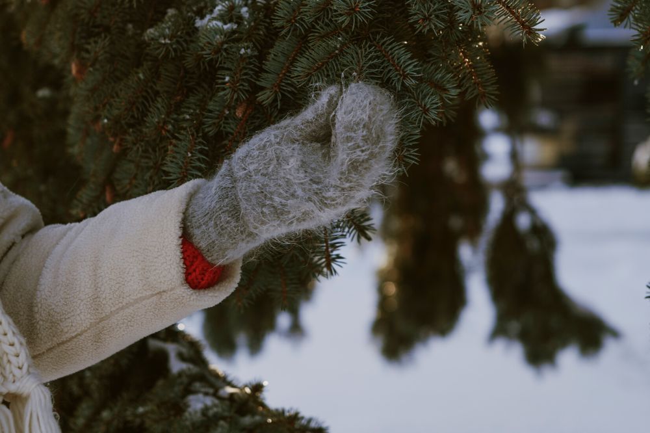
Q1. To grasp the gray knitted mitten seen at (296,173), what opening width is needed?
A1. 0.097m

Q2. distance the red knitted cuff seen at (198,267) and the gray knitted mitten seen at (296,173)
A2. 0.136m

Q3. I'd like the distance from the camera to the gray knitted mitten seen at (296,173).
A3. 0.846m

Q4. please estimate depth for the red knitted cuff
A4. 0.905m

